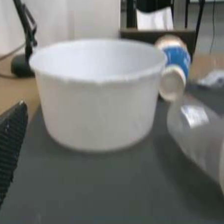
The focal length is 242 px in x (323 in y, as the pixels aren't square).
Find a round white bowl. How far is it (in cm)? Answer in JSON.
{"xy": [97, 93], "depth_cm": 29.8}
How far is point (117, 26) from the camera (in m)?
0.777
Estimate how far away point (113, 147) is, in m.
0.333
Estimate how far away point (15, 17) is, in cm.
80.4
